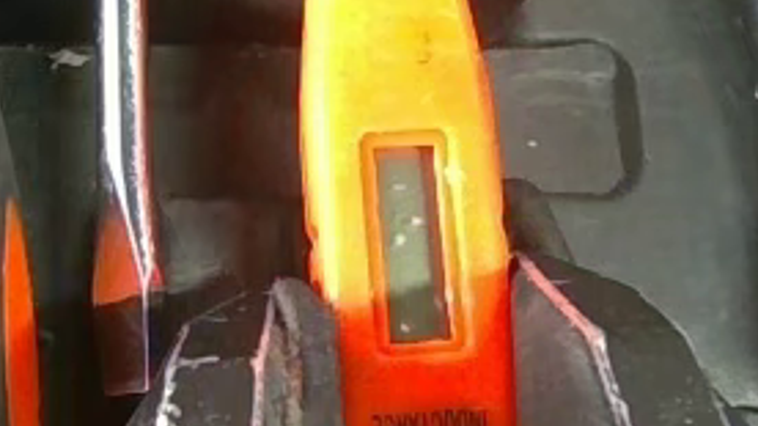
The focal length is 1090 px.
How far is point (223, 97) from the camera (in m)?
0.115
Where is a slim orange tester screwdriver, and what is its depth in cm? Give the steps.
Pixel: (391, 188)
Edges: (308, 205), (500, 187)
Apparent size = √((500 − 308)² + (205 − 187)²) = 193 px
Actual size ≈ 1.6 cm
Distance = focal length × actual size / apparent size = 1090 × 1.6 / 193 = 9.0 cm
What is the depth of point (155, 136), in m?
0.112
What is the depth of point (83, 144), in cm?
11.3
